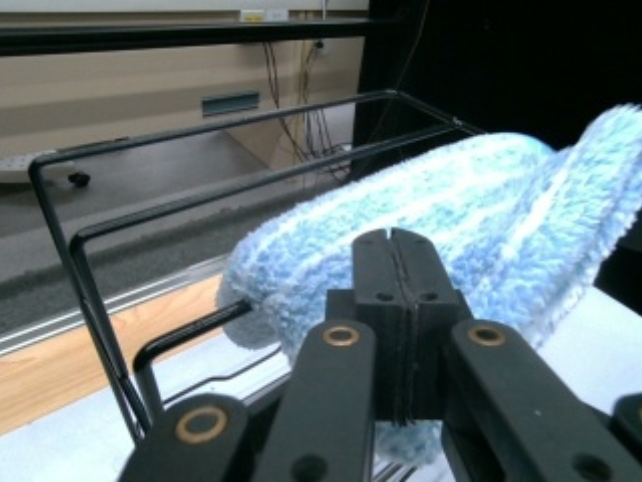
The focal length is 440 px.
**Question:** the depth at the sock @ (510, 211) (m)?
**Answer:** 0.14 m.

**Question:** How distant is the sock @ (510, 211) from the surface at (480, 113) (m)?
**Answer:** 1.42 m.

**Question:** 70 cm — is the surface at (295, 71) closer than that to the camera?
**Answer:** No.

